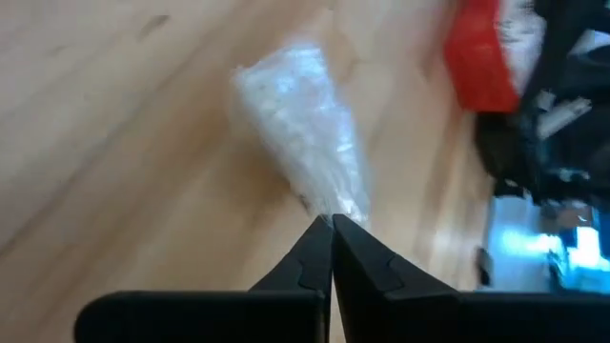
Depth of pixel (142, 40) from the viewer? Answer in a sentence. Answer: Pixel (142, 40) sits 11.5 cm from the camera.
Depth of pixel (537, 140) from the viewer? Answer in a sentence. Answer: Pixel (537, 140) sits 41.9 cm from the camera.
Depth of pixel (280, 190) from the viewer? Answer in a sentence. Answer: Pixel (280, 190) sits 16.1 cm from the camera.
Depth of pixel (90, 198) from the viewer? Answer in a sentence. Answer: Pixel (90, 198) sits 10.1 cm from the camera.
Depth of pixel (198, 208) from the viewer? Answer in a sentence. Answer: Pixel (198, 208) sits 12.8 cm from the camera.
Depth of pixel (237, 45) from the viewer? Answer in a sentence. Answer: Pixel (237, 45) sits 14.5 cm from the camera.
